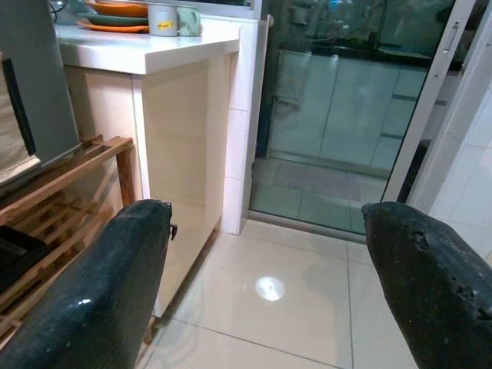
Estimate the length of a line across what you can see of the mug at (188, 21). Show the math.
True size: about 6.5 cm
Edges: (178, 21), (200, 21)
Size in pixels = 200 - 178 = 22 px
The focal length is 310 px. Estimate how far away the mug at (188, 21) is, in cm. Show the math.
Distance from the camera = focal length * true size / size in pixels = 310 * 6.5 / 22 = 91.6 cm
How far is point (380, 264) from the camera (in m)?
0.090
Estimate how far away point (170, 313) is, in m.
0.962
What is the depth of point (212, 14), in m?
1.009
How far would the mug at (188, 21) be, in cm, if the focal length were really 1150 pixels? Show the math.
Distance from the camera = focal length * true size / size in pixels = 1150 * 6.5 / 22 = 339.8 cm
